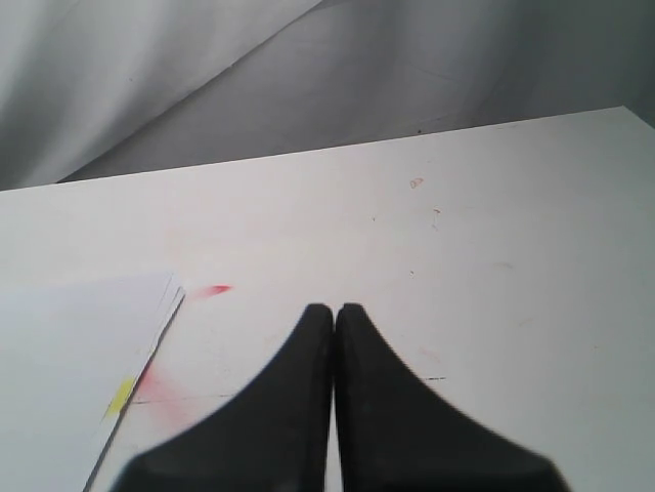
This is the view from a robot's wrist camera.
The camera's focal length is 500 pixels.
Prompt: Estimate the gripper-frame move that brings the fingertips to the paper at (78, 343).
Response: Left 20.3 centimeters, then down 16.4 centimeters, then forward 26.0 centimeters.

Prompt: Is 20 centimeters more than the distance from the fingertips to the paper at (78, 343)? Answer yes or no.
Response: No.

